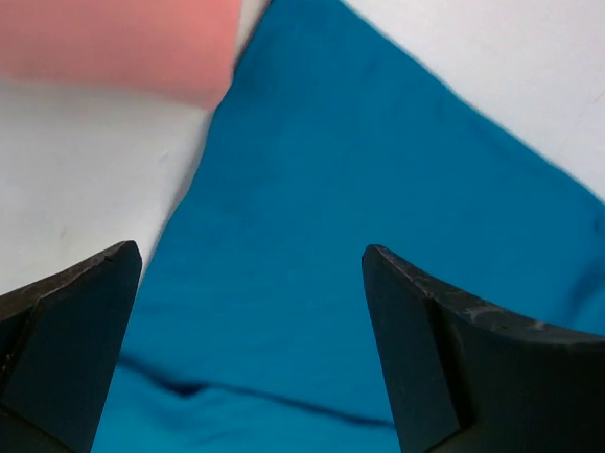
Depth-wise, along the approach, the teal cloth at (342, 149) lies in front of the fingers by 92 millimetres.
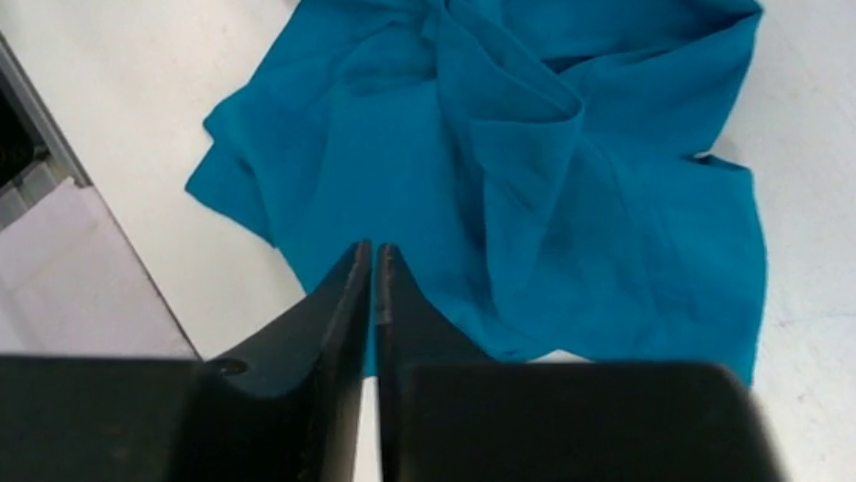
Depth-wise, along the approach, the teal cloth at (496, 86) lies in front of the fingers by 127 millimetres.
